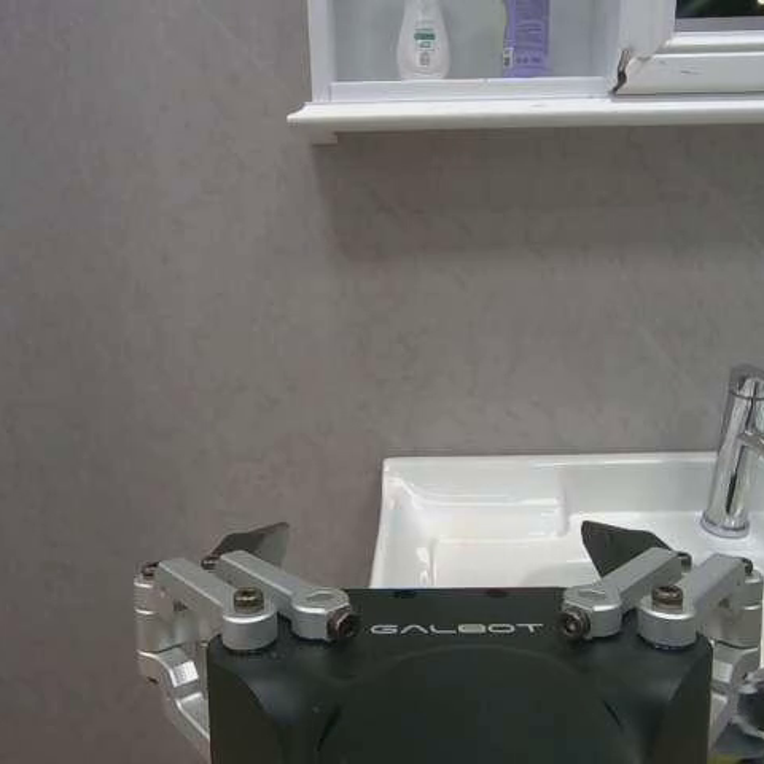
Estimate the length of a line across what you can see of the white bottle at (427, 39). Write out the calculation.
True span ~ 4.4 cm
Edges: (400, 39), (448, 39)
Apparent span = 448 - 400 = 48 px
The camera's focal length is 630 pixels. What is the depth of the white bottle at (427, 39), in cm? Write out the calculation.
Depth = focal length * true span / apparent span = 630 * 4.4 / 48 = 57.8 cm
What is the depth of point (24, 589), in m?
0.85
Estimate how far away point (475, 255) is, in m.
0.71
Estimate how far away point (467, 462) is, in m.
0.76
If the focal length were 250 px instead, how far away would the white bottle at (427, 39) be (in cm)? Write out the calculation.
Depth = focal length * true span / apparent span = 250 * 4.4 / 48 = 22.9 cm
